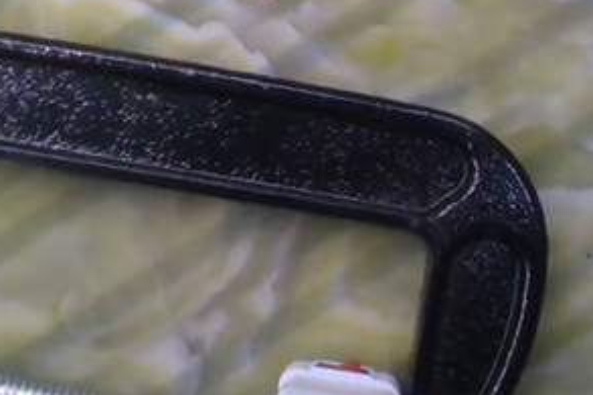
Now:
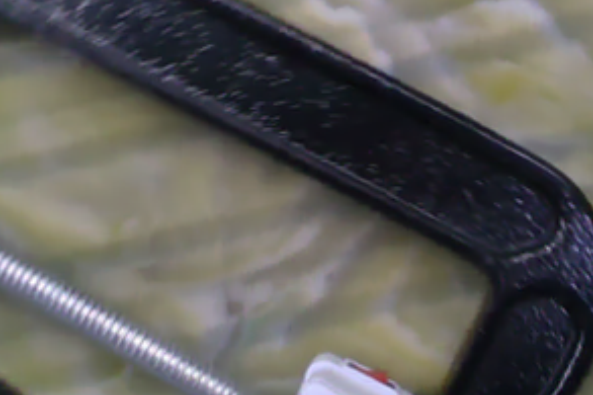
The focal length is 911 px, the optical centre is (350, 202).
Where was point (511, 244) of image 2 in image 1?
[433, 200]
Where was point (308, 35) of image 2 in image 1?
[178, 62]
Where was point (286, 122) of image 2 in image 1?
[183, 153]
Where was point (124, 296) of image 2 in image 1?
[86, 370]
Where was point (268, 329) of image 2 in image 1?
[234, 355]
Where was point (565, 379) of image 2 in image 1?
[525, 309]
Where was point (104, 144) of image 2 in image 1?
[18, 230]
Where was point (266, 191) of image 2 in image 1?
[189, 223]
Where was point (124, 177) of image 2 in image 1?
[48, 255]
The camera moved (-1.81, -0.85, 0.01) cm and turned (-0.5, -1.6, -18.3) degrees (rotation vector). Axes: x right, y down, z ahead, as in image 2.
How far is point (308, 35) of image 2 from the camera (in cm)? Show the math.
Match in image 1: (178, 62)
Lens distortion: small
Without the rotation = (178, 62) rotated by (0.5, 1.6, 18.3) degrees = (257, 12)
Disparity in x = 257 - 308 = -51 px
Pixels from centre = 257 - 350 = -93 px
Depth = (focal length * move right - pixels from centre * move ahead) / disparity = (911 * (-1.81) - (-93) * 0.01) / (-51) = (-1648.91 - (-0.93)) / (-51) = -1647.98 / (-51) = 32.3 cm
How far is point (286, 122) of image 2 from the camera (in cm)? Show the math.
Match in image 1: (183, 153)
Lens distortion: small
Without the rotation = (183, 153) rotated by (0.5, 1.6, 18.3) degrees = (234, 100)
Disparity in x = 234 - 286 = -52 px
Pixels from centre = 234 - 350 = -116 px
Depth = (focal length * move right - pixels from centre * move ahead) / disparity = (911 * (-1.81) - (-116) * 0.01) / (-52) = (-1648.91 - (-1.16)) / (-52) = -1647.75 / (-52) = 31.7 cm
